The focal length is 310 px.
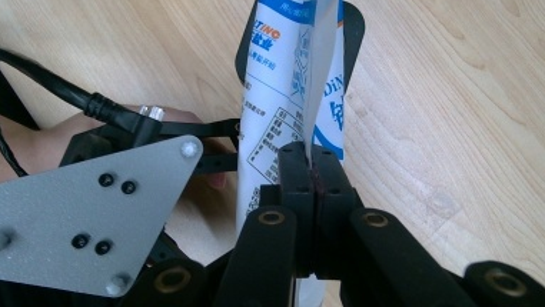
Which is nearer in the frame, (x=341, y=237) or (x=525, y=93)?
(x=341, y=237)

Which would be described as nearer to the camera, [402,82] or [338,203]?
[338,203]

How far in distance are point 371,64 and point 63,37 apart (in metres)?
0.278

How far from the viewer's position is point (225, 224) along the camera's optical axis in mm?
269

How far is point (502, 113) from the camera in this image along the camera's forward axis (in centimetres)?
28.1

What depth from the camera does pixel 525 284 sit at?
54mm

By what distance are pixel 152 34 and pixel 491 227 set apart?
1.159ft

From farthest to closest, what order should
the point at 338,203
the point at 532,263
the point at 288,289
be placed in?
the point at 532,263 > the point at 338,203 > the point at 288,289

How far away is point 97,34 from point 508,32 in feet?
1.238

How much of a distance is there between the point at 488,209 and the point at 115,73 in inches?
14.11

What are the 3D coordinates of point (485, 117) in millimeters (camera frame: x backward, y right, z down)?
(-281, 197, -33)

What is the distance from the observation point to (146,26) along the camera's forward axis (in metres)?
0.279

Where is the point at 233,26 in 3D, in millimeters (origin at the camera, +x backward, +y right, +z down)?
(-281, -35, -115)

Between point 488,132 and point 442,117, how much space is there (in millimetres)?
45

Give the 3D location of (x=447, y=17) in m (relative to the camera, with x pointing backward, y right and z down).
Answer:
(-0.286, 0.163, -0.127)

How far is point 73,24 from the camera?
278 mm

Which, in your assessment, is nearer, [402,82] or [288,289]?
[288,289]

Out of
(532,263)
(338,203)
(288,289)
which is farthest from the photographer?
(532,263)

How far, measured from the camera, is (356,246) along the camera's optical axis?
6.7cm

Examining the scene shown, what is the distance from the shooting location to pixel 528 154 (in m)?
0.280

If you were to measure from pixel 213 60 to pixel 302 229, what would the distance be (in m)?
0.231

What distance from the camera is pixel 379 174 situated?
276 millimetres

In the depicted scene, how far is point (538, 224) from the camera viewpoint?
27.6 cm
